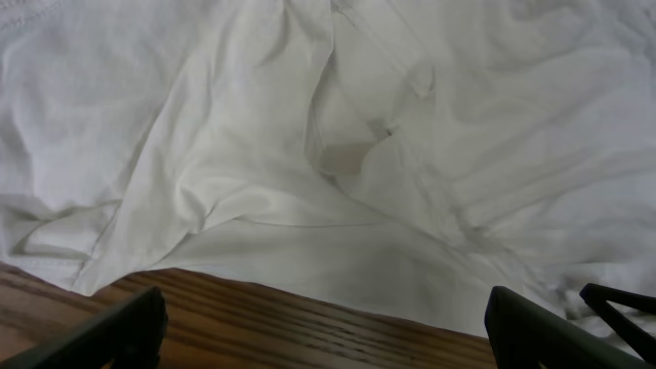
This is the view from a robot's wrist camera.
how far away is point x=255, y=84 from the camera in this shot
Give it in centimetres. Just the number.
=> 17.6
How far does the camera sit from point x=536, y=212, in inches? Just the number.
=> 10.5
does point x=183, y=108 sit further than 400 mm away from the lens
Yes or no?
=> No.
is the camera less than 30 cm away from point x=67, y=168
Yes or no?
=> Yes.
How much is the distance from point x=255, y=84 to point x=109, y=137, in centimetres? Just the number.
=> 7.7
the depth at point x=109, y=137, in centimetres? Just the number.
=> 16.2
